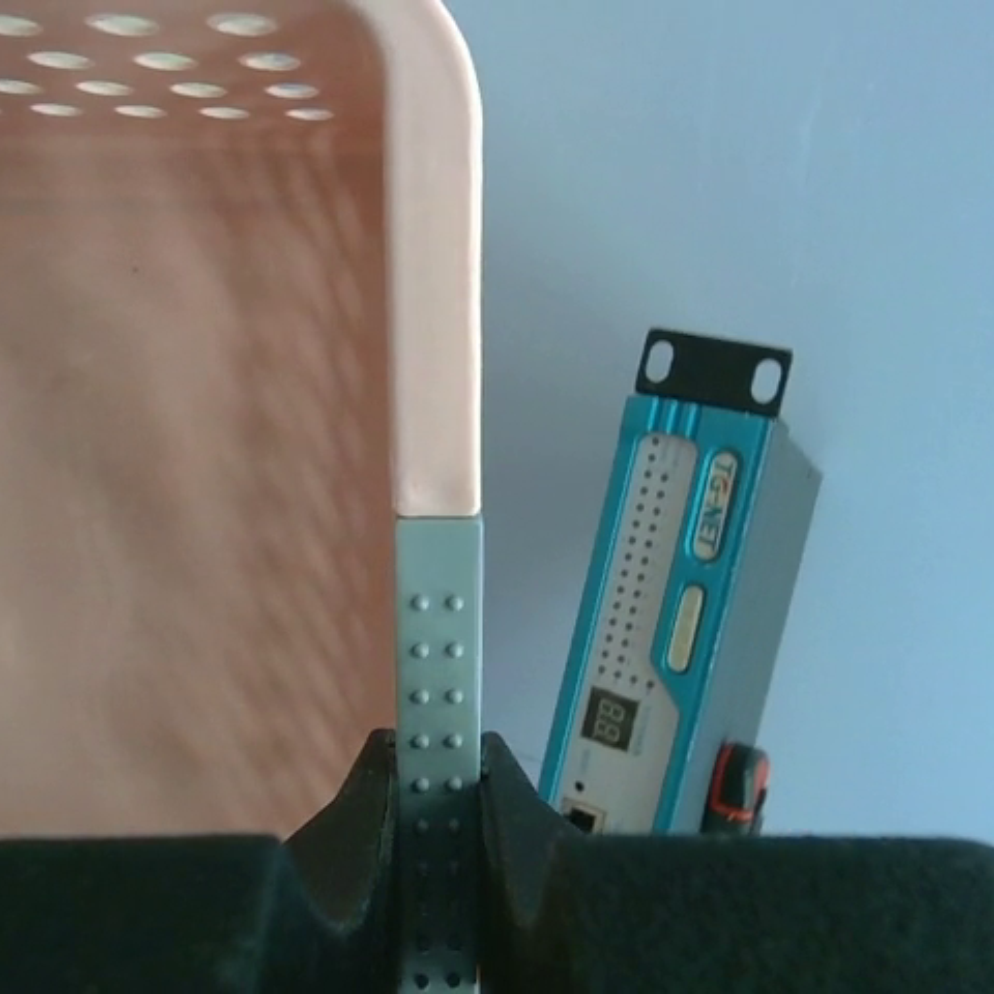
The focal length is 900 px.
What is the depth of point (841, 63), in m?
0.39
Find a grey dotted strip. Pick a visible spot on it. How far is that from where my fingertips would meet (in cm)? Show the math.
Where the fingertips would meet: at (440, 730), depth ≈ 14.6 cm
Grey dotted strip: at (435, 539), depth ≈ 10.8 cm
Ahead = object depth - fingertip depth = 10.8 - 14.6 = -3.8 cm
Right of the fingertips ≈ 0.0 cm
Down from the fingertips ≈ -3.2 cm
Distance = √(ahead² + right² + down²) = √((-3.8)² + 0.0² + (-3.2)²) = 5.0 cm
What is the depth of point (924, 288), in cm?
42.4
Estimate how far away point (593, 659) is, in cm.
27.5
